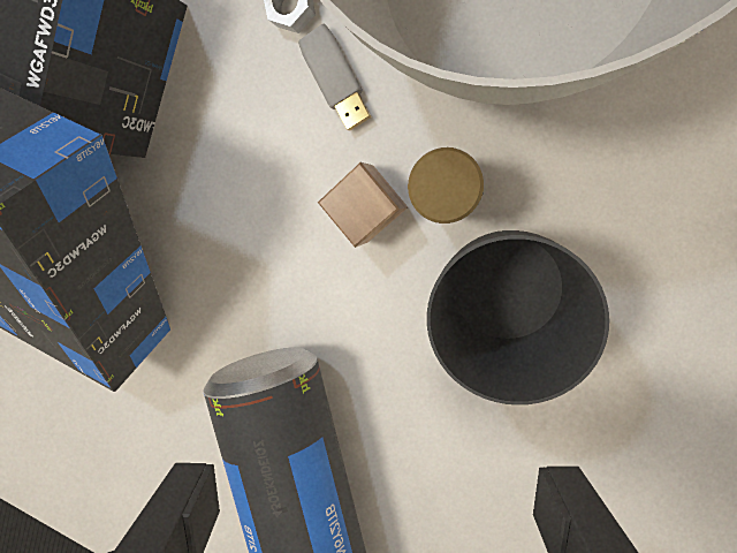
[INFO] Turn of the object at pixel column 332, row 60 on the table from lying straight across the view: 61°
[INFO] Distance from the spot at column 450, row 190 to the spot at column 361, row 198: 4.5 cm
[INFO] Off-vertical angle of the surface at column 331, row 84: 90°
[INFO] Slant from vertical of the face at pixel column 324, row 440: 14°
